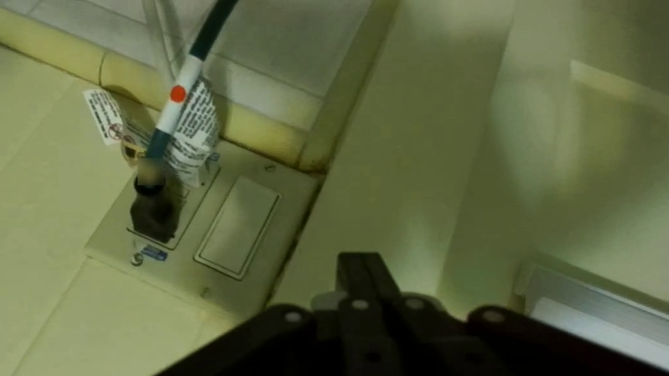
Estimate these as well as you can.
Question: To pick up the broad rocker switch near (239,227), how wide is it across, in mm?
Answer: 32 millimeters.

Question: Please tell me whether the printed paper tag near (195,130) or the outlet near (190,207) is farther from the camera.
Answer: The outlet.

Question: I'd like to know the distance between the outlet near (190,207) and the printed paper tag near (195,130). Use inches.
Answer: 2.6 inches.

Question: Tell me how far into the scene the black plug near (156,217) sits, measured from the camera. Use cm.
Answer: 26.8 centimeters.

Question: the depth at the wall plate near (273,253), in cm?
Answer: 29.6 centimeters.

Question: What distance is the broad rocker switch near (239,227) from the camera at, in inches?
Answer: 11.8 inches.

